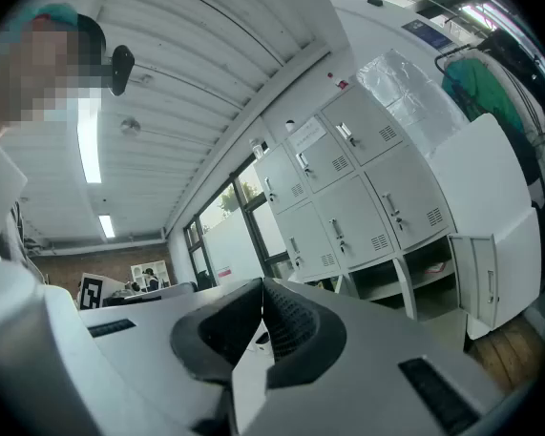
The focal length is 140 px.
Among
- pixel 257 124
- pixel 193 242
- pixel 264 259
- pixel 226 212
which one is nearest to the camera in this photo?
pixel 257 124

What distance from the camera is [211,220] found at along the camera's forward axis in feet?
9.772

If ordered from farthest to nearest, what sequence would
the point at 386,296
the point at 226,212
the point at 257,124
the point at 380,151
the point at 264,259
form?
the point at 226,212, the point at 264,259, the point at 257,124, the point at 386,296, the point at 380,151

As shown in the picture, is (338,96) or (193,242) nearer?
(338,96)

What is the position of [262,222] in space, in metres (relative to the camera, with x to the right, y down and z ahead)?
(-0.136, 0.069, 2.060)

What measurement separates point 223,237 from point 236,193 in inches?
37.14

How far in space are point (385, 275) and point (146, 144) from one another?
2.839m

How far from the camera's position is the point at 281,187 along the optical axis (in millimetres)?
944

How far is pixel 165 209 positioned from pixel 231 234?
6.424ft

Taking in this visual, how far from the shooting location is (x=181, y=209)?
9.695 ft

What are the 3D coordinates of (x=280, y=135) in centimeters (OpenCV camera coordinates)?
(9.1, -89.7, 144.5)

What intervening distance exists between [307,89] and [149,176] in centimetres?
263.6

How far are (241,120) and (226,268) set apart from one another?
194.6 cm

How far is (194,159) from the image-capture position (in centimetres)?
207.3

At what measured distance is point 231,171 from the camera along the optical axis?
92.74 inches

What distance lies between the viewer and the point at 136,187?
6.318 feet

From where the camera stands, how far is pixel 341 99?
2.107 feet

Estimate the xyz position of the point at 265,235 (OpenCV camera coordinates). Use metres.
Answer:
(-0.095, 0.246, 2.056)

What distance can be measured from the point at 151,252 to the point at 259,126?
4432 mm

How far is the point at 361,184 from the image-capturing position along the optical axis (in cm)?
65.5

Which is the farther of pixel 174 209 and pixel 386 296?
pixel 174 209

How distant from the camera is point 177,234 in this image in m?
3.627
